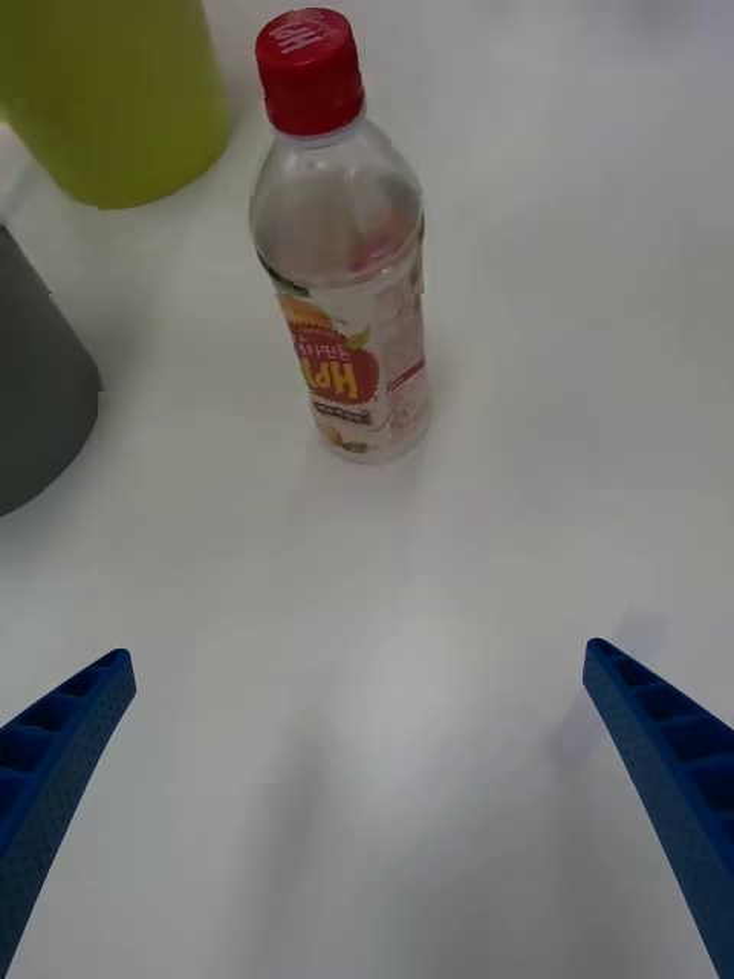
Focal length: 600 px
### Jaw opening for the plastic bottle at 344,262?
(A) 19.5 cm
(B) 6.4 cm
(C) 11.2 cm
B

